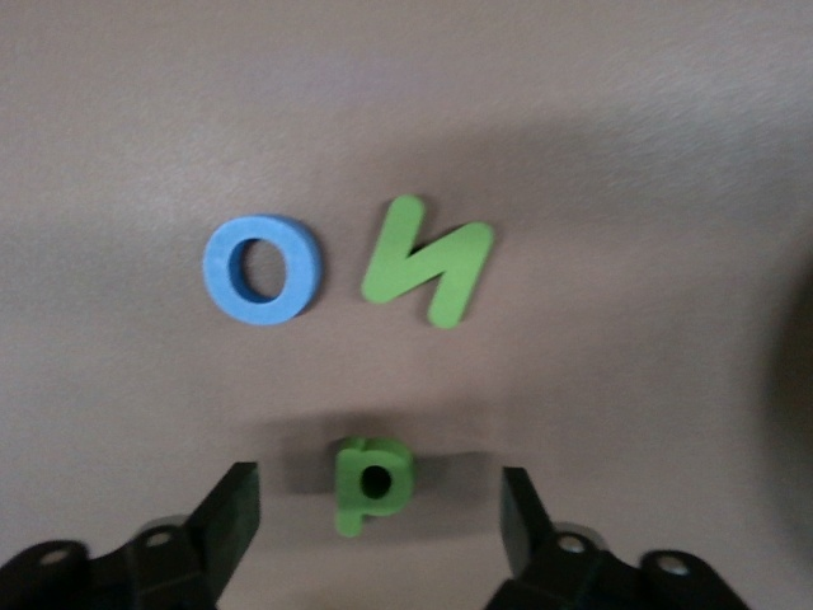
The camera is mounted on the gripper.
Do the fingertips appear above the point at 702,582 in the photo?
yes
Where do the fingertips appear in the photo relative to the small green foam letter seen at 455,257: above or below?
below
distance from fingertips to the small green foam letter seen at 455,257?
roughly 8.5 centimeters
